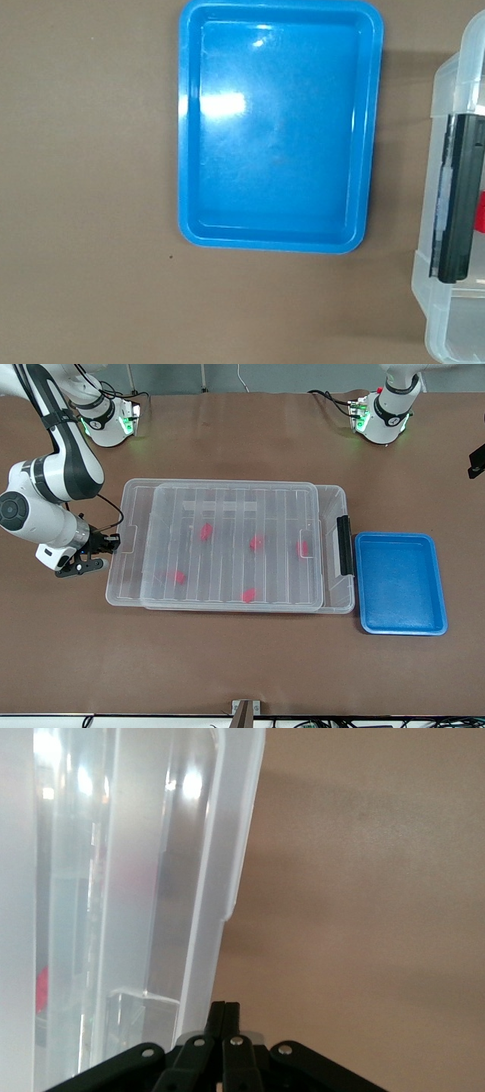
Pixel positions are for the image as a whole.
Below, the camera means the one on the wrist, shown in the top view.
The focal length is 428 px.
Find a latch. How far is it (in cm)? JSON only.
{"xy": [460, 197], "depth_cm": 43.6}
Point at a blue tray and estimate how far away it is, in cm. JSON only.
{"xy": [282, 131], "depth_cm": 59.8}
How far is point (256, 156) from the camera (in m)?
0.607
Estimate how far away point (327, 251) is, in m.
0.605
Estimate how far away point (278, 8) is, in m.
0.539
